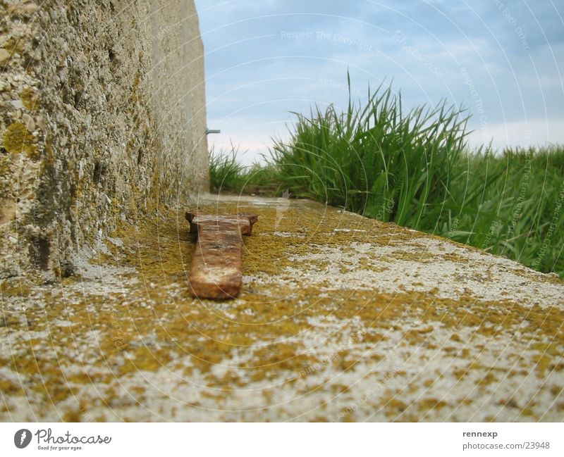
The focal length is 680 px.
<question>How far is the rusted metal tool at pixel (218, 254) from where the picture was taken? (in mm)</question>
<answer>About 449 millimetres</answer>
